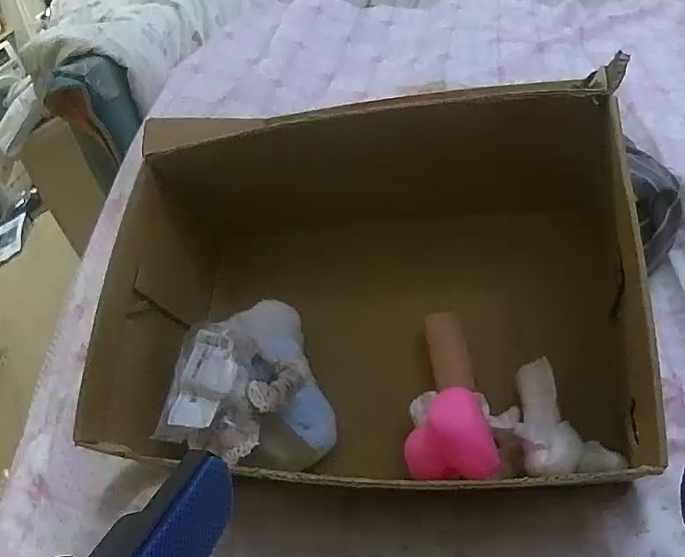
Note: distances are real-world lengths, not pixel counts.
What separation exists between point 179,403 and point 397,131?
190 millimetres

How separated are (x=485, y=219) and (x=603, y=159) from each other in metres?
0.09

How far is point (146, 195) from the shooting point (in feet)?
1.09

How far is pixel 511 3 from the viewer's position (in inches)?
32.93

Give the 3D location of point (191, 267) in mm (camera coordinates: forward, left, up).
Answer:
(378, 109, 8)

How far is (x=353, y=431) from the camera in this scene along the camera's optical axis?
1.010 ft

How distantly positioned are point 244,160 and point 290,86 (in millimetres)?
452

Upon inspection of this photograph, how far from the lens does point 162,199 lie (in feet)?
1.15

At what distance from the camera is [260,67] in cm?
75.0

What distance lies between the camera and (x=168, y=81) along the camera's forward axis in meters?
0.70

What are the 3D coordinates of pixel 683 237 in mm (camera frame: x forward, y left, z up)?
(343, -249, 34)

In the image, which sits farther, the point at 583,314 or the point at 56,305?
the point at 56,305

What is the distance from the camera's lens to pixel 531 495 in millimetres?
240

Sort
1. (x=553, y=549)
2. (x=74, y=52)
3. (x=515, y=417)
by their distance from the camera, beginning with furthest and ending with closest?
(x=74, y=52), (x=515, y=417), (x=553, y=549)

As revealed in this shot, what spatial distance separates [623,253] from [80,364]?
0.42 meters

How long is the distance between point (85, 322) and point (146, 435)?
0.718 feet

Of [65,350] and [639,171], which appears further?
[65,350]

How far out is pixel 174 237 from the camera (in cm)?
36.0

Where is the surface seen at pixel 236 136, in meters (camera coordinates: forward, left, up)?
(0.309, 0.065, 0.083)

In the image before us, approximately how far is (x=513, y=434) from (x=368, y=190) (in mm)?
175

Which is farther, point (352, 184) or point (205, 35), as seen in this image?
point (205, 35)

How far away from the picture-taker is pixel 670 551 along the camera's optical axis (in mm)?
185

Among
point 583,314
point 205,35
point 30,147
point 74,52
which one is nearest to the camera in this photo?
point 583,314
